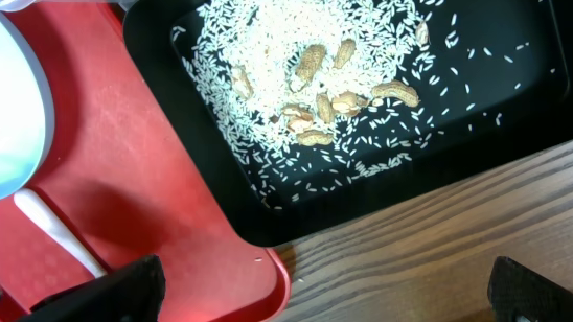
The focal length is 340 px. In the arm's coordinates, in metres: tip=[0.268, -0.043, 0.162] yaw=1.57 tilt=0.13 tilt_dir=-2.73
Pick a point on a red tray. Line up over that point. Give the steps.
Red tray: at (118, 183)
Spot straight below the gripper: (339, 127)
Gap right in the image ~ -0.188 m
Gap up in the image ~ -0.055 m
Image right, in the arm's axes = (cos(yaw), sin(yaw)) = (cos(1.57), sin(1.57)) = (0.001, 1.000)
Image up, in the arm's axes = (-sin(yaw), cos(yaw)) = (-1.000, 0.001)
Move = gap right * image right + gap up * image up = -0.188 * (0.001, 1.000) + (-0.055) * (-1.000, 0.001) = (0.055, -0.188) m
Target = tip + move = (0.268, -0.043) + (0.055, -0.188) = (0.323, -0.231) m
Distance to move = sqrt(0.055**2 + (-0.188)**2) = 0.196 m
Lined up to begin with (within 0.02 m)? 0.196 >= 0.02, so no
